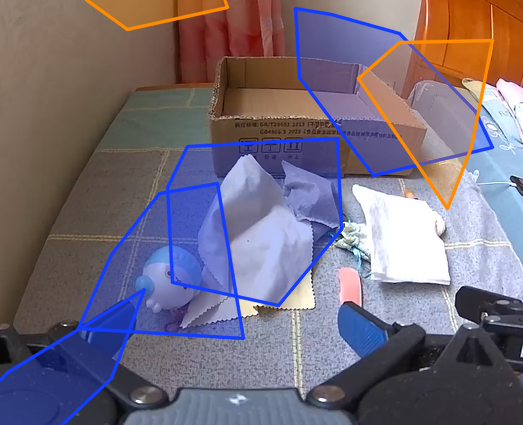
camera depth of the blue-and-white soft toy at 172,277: 21.2 centimetres
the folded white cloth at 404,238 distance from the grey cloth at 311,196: 9.9 centimetres
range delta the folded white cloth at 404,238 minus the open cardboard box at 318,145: -5.4 centimetres
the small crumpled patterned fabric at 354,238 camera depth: 27.5 centimetres
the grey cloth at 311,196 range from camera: 28.8 centimetres
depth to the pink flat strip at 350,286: 25.5 centimetres
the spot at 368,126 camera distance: 31.8 centimetres
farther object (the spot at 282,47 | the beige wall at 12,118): The spot at 282,47
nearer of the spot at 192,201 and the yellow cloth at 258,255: The yellow cloth at 258,255
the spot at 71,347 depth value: 6.9 centimetres
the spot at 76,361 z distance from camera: 6.4 centimetres
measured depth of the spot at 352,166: 35.7 centimetres
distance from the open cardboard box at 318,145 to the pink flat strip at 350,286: 15.7 centimetres
